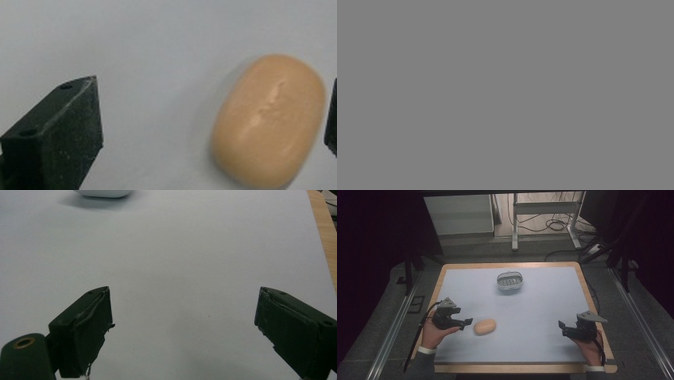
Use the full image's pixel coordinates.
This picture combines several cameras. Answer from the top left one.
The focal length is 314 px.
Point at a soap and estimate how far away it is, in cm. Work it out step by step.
Position in the image: (267, 120)
Opposite edges: (226, 100), (313, 143)
Apparent size = sqrt((313 - 226)^2 + (143 - 100)^2) = 97 px
Real size ≈ 5.8 cm
Distance = focal length * real size / apparent size = 314 * 5.8 / 97 = 18.8 cm
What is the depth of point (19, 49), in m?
0.21
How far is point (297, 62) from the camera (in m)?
0.21
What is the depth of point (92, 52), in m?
0.22
